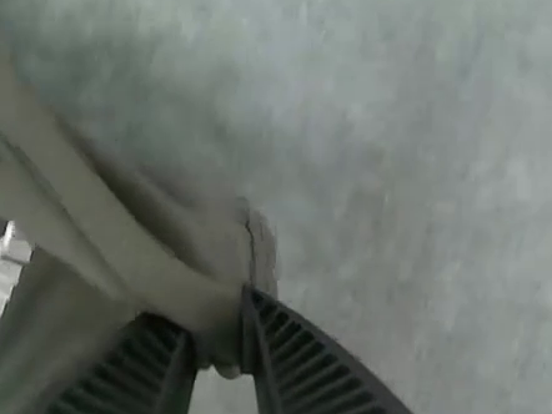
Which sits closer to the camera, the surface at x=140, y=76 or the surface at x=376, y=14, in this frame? The surface at x=140, y=76.
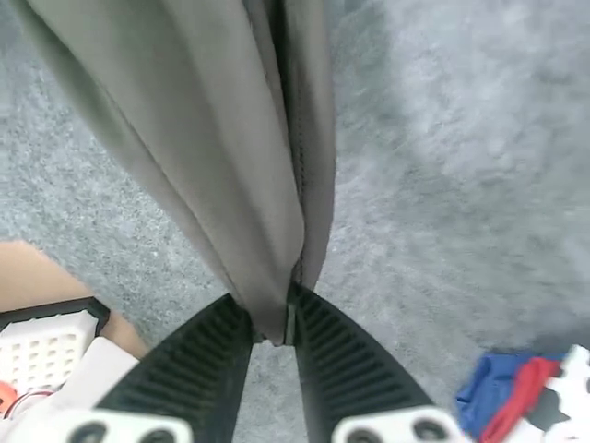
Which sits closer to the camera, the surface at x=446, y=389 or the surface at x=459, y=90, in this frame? The surface at x=459, y=90.
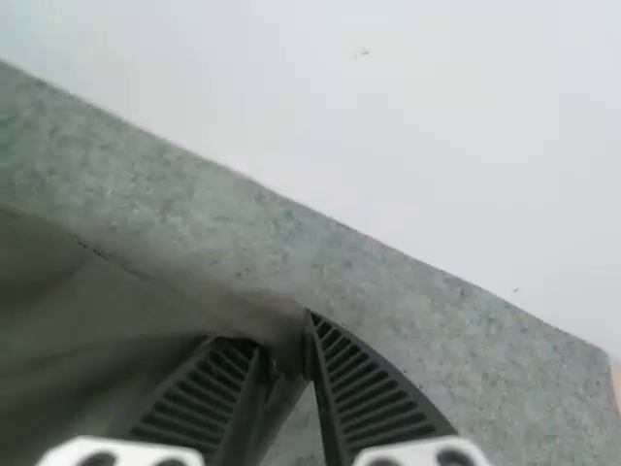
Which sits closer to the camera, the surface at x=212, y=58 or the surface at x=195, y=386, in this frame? The surface at x=195, y=386.
